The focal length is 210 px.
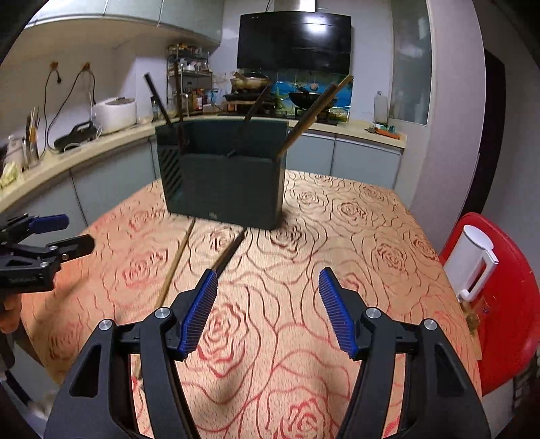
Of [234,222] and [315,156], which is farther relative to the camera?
[315,156]

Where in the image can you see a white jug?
(476, 263)

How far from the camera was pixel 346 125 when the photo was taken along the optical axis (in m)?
1.154

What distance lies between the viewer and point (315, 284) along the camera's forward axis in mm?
238

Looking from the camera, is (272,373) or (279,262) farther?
(279,262)

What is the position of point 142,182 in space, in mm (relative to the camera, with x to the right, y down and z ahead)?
(-583, -180, 828)

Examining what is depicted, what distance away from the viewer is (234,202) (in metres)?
0.314

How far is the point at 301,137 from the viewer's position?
3.432ft

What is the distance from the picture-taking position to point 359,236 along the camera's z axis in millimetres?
324

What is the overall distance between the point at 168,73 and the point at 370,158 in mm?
1482

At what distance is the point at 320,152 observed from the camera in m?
1.057

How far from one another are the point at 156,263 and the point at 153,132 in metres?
0.814

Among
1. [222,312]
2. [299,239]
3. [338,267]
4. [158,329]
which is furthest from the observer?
[299,239]

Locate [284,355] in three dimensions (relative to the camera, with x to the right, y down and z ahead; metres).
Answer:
(0.014, 0.122, 0.161)

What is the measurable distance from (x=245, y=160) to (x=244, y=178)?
0.027 meters

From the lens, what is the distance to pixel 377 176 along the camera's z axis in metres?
1.019

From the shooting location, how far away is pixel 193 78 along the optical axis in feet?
4.154

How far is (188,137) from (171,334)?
12.24 inches

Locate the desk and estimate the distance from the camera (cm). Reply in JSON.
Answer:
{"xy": [354, 236], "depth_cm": 32.3}
